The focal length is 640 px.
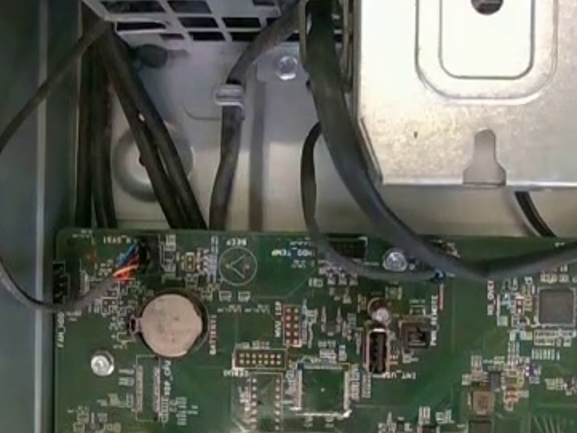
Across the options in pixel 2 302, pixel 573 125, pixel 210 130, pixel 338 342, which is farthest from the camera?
pixel 210 130

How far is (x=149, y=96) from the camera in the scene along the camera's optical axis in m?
0.216

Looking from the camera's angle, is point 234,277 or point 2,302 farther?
point 234,277

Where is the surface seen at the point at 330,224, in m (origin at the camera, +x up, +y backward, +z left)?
(-0.003, -0.211, -0.014)

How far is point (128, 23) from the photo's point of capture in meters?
0.201

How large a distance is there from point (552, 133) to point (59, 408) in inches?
6.78

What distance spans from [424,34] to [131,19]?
10.4cm

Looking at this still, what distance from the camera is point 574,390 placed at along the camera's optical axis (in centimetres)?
19.7

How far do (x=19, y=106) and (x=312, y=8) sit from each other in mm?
97

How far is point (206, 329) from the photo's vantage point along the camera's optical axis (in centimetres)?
20.5

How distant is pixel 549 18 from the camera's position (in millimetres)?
121

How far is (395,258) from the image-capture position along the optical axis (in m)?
0.201

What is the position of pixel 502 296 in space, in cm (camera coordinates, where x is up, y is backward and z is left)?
(-2.6, -20.0, -6.9)

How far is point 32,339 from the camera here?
0.200m

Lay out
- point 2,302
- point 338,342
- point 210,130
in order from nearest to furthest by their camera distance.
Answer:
point 2,302 < point 338,342 < point 210,130

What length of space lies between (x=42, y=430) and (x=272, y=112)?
130mm

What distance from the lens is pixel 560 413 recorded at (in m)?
0.198

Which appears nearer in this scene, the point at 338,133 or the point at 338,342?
the point at 338,133

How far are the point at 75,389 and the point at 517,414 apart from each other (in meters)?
0.144

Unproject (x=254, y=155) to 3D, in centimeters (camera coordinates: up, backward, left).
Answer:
(2.1, -22.1, 1.1)

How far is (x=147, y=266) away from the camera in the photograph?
20.4cm

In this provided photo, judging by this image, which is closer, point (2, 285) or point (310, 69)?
point (310, 69)

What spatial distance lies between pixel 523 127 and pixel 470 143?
1.0 cm
